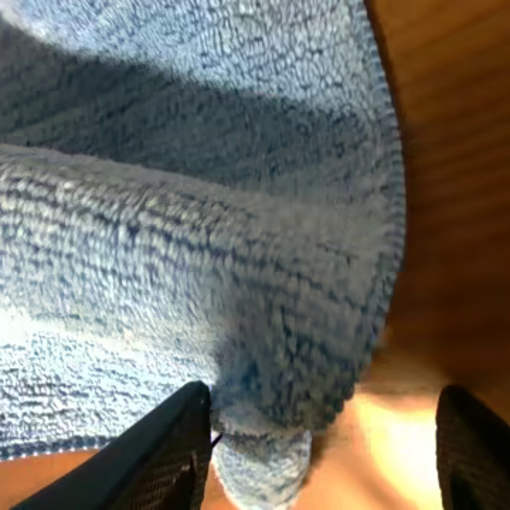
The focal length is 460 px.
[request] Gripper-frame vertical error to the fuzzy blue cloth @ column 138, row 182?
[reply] Up by 4.4 cm
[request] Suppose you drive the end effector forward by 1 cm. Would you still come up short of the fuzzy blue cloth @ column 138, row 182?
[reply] Yes
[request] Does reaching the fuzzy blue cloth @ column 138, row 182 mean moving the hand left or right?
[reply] left
